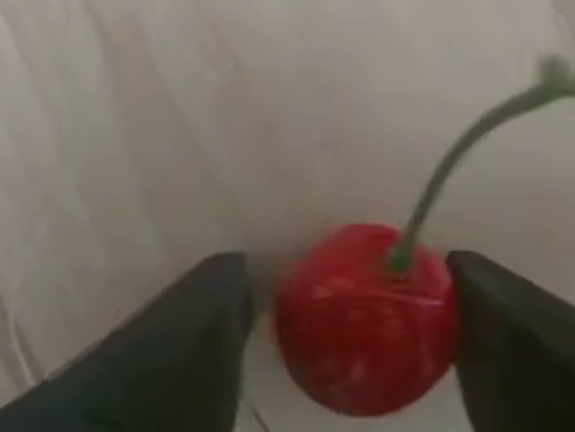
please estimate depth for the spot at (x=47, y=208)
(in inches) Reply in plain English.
Seen from the camera, the spot at (x=47, y=208) lies at a depth of 4.3 in.
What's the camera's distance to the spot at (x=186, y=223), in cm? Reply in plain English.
Seen from the camera, the spot at (x=186, y=223) lies at a depth of 11.0 cm.
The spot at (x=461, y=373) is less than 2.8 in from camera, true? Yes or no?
no
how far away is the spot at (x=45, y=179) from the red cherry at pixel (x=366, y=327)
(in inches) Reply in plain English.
The distance of the red cherry at pixel (x=366, y=327) from the spot at (x=45, y=179) is about 2.1 in.
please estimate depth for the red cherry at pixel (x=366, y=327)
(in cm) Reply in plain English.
In camera coordinates, the red cherry at pixel (x=366, y=327) has a depth of 9.2 cm.
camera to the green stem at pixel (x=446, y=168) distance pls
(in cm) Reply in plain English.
Looking through the camera, the green stem at pixel (x=446, y=168) is about 11.0 cm away.
